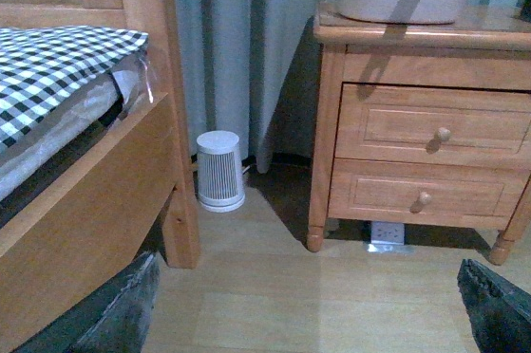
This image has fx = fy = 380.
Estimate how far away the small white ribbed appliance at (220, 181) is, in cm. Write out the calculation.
Real span ≈ 20.3 cm
Edges: (218, 131), (222, 212)
Span in the image = √((222 - 218)² + (212 - 131)²) = 81 px
Distance = focal length · real span / span in the image = 380 · 20.3 / 81 = 95.2 cm
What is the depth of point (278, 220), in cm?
99.3
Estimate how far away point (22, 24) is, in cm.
55.3
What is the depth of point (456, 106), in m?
0.66
